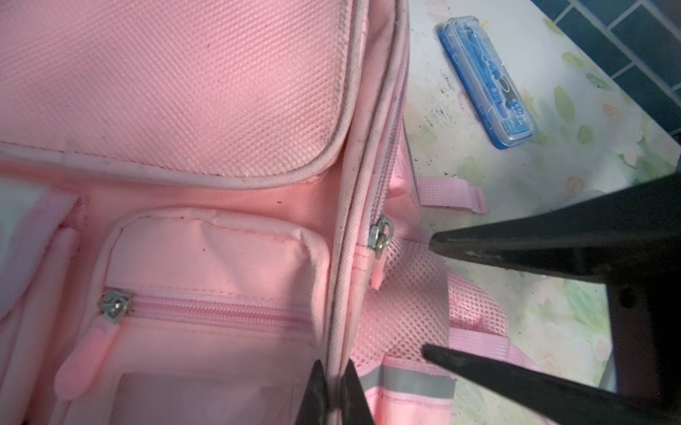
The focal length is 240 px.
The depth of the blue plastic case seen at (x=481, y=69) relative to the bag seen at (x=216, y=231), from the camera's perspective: farther.
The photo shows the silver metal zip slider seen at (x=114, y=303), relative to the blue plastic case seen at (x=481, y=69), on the left.
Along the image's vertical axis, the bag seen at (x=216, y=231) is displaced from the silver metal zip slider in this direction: up.
